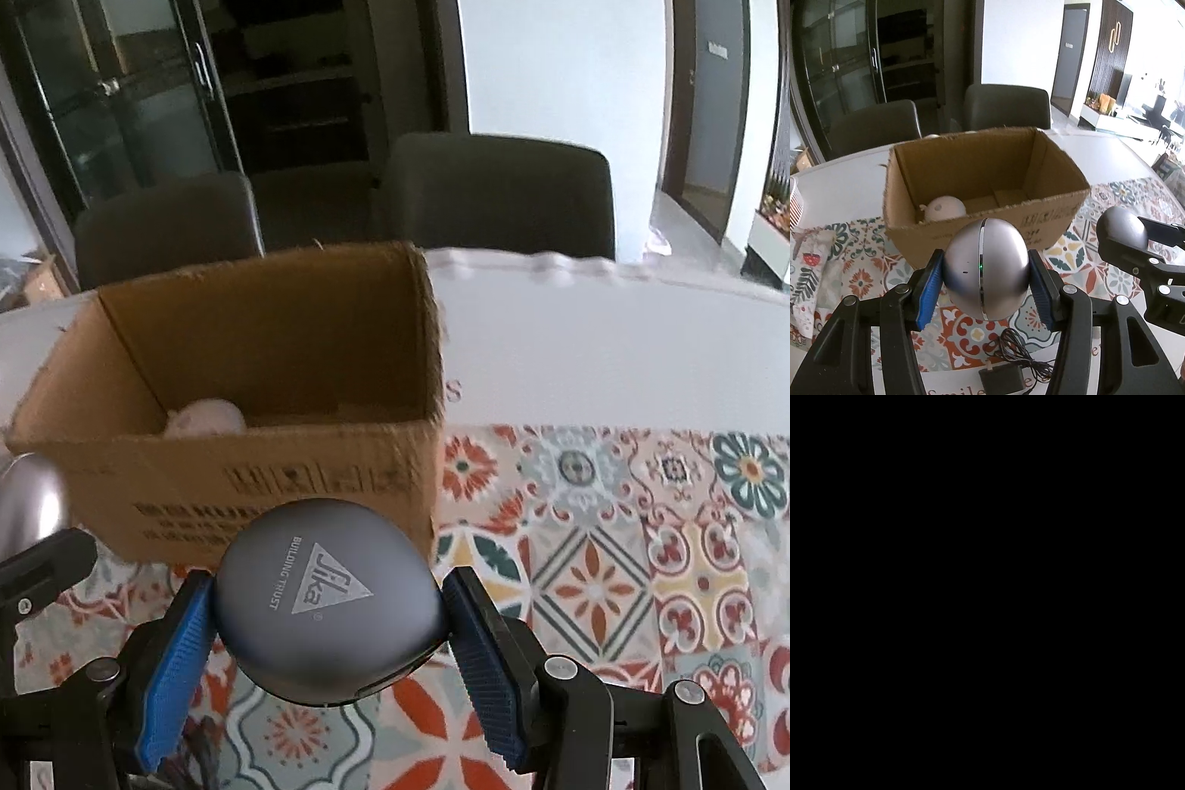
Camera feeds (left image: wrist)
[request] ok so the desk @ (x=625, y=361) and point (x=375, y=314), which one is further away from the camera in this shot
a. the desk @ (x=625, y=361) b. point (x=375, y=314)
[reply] a. the desk @ (x=625, y=361)
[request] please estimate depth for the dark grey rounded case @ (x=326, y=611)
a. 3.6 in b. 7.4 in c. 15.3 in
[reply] a. 3.6 in
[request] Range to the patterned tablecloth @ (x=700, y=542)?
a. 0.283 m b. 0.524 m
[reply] a. 0.283 m
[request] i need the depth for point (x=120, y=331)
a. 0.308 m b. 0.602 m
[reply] a. 0.308 m
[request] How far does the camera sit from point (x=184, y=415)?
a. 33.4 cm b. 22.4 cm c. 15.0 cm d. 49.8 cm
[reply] a. 33.4 cm
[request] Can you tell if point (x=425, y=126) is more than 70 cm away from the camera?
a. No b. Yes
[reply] b. Yes
